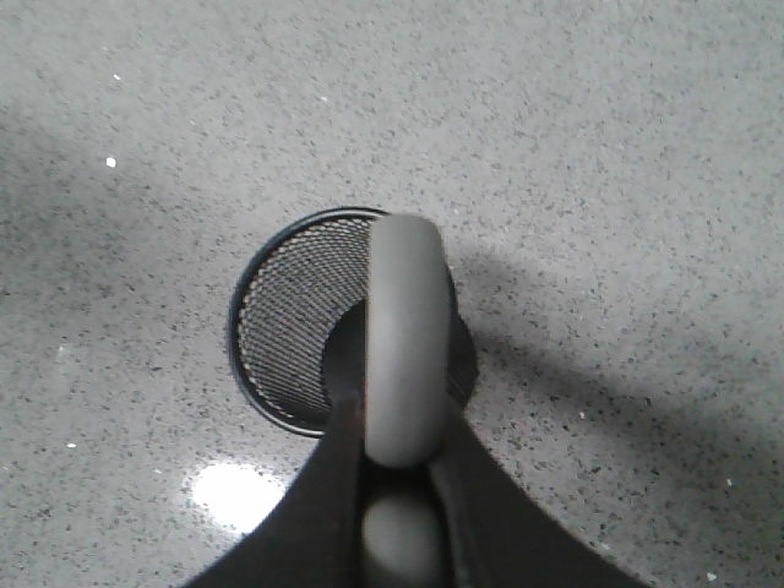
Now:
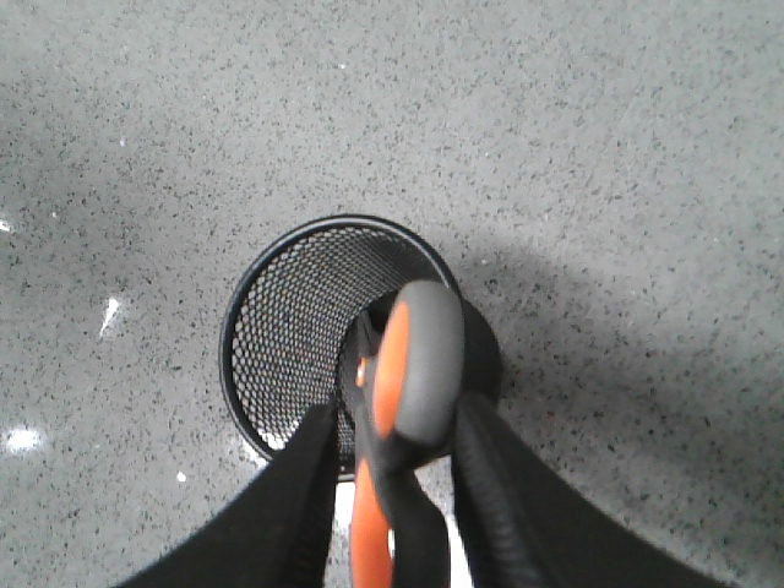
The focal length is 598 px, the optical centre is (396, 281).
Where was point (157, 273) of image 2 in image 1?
[140, 281]
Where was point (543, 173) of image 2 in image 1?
[503, 191]
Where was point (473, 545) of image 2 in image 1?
on the gripper
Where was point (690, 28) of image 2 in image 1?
[625, 75]
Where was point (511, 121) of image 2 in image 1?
[475, 148]
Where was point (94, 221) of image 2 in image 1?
[79, 232]
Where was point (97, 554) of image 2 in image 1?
[67, 551]
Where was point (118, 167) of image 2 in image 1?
[105, 183]
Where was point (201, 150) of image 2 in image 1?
[188, 169]
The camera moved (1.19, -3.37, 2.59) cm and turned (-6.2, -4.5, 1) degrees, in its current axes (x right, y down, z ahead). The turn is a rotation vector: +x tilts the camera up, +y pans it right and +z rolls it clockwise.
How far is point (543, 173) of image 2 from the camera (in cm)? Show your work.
Match in image 1: (503, 191)
Lens distortion: small
Corrected for the turn = (503, 191) rotated by (6.2, 4.5, -1) degrees = (553, 119)
Parallax in y = 119 - 173 = -54 px
Pixels from centre = 119 - 281 = -162 px
Depth = (focal length × move down - pixels from centre × move ahead) / parallax = (598 × (-3.37) - (-162) × 2.59) / (-54) = (-2015.26 - (-419.58)) / (-54) = -1595.68 / (-54) = 29.5 cm
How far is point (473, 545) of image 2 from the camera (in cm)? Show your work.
Match in image 1: it moves with the camera, so can't triangulate
Estimated depth ≈ 9.8 cm
